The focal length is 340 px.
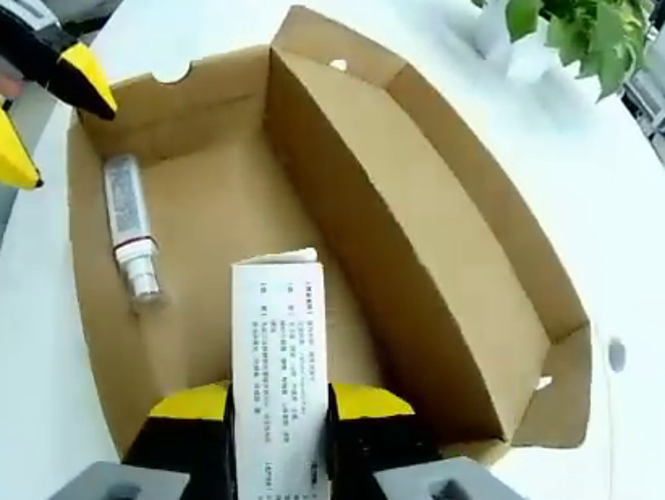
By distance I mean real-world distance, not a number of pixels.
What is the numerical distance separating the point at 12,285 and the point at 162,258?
14.3 cm

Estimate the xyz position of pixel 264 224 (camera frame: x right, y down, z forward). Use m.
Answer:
(-0.050, -0.019, 0.248)

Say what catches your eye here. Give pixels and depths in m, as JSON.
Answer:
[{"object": "open box", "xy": [460, 241], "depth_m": 0.200}, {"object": "carton", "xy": [280, 436], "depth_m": 0.089}]

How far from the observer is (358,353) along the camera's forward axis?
21.9 cm

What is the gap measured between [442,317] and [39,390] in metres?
0.264

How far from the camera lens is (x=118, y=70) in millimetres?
311

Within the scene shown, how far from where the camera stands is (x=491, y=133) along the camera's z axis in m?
0.361

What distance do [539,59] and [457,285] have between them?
1.565 ft

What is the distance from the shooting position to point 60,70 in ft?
0.369

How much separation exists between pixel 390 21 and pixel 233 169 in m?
0.398

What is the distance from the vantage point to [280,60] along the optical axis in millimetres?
210

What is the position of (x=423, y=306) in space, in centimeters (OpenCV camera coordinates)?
(4.6, 2.9, 16.8)

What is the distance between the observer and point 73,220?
133 millimetres

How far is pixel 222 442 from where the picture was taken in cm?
7.1

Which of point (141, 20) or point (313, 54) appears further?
point (141, 20)

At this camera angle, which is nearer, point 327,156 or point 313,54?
point 327,156

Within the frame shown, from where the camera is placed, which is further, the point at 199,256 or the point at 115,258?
the point at 199,256

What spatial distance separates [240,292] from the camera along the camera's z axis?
9.9cm
